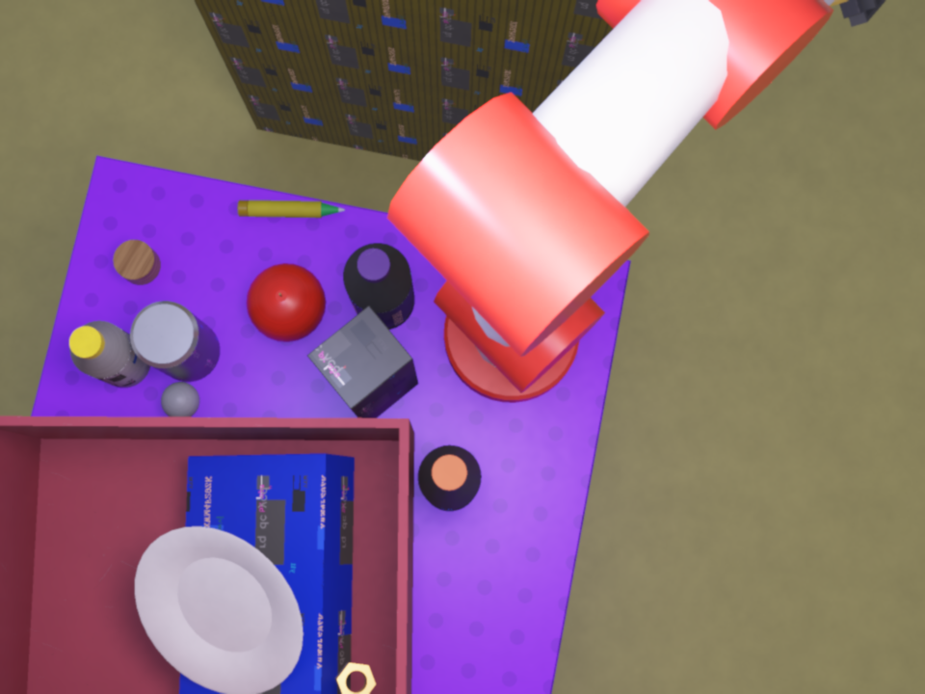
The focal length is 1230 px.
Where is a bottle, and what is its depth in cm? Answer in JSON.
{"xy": [380, 282], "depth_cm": 116.1}
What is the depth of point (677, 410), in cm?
207.8
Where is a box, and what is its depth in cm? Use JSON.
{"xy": [366, 365], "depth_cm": 111.0}
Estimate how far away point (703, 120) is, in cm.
215.3
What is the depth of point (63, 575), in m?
1.27
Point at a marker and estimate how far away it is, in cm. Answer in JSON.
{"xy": [285, 208], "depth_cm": 131.4}
